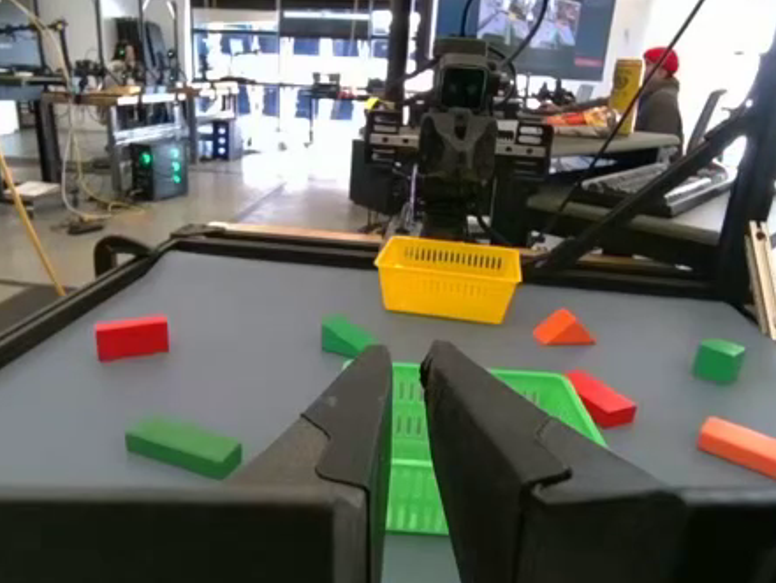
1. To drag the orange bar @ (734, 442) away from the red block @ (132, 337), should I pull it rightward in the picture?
Yes
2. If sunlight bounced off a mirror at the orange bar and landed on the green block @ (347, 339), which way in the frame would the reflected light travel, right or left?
Left
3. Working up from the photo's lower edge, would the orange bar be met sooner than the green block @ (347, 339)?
Yes
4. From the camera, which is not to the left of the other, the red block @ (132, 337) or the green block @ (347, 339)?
The green block
